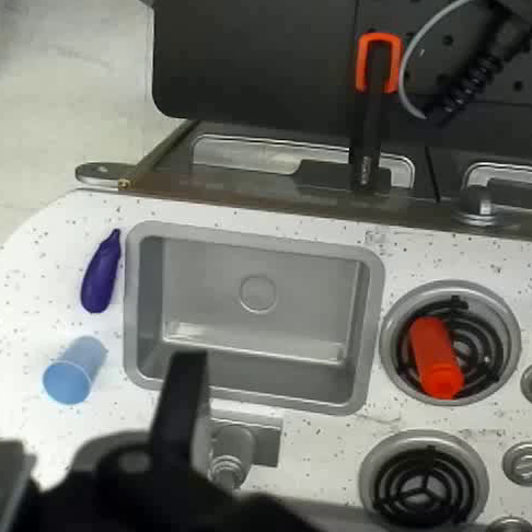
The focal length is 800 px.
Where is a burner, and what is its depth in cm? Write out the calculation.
Location: (421, 471)
Endpoints: (360, 484), (486, 484)
Apparent size = 486 - 360 = 126 px
Physical size ~ 12.7 cm
Depth = focal length * physical size / apparent size = 800 * 12.7 / 126 = 80.6 cm
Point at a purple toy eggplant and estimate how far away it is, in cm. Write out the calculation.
Location: (96, 290)
Endpoints: (92, 313), (108, 236)
Apparent size = sqrt((108 - 92)**2 + (313 - 236)**2) = 79 px
Physical size ~ 7.7 cm
Depth = focal length * physical size / apparent size = 800 * 7.7 / 79 = 78.0 cm
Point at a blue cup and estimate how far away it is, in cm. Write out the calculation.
Location: (71, 372)
Endpoints: (52, 398), (103, 345)
Apparent size = sqrt((103 - 52)**2 + (398 - 345)**2) = 74 px
Physical size ~ 7.4 cm
Depth = focal length * physical size / apparent size = 800 * 7.4 / 74 = 80.0 cm
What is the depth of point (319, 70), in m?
0.564
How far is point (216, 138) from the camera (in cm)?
86.6
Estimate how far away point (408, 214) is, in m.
0.786
